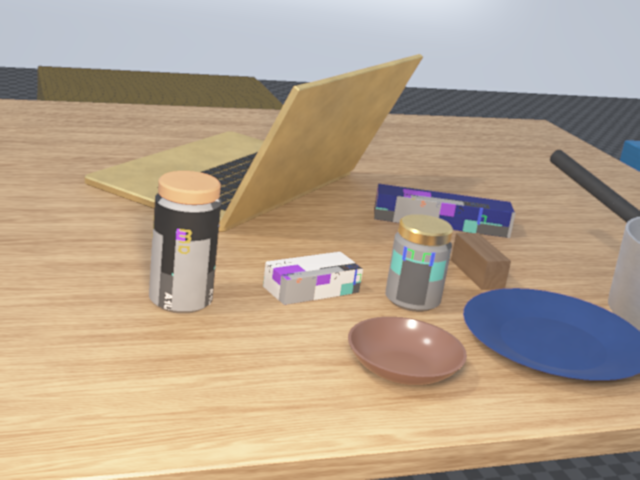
How far does the camera sit from the bowl at [406, 350]?
1) 60.5 inches
2) 36.1 inches
Answer:
2
distance from the plate at [555, 333] to the box at [446, 208]?
1) 17.7 inches
2) 26.7 inches
3) 11.8 inches
Answer:
3
how far away is the laptop at [290, 152] from the camera in this shot
1) 45.1 inches
2) 94.5 inches
3) 415.1 inches
4) 198.0 inches
Answer:
1
Could you work out the distance between point [589, 275] and the laptop at [290, 152]?
1) 16.1 inches
2) 9.7 inches
Answer:
1
Which lies at the greater depth: the box at [446, 208] or point [323, 285]?
1) point [323, 285]
2) the box at [446, 208]
Answer:
2
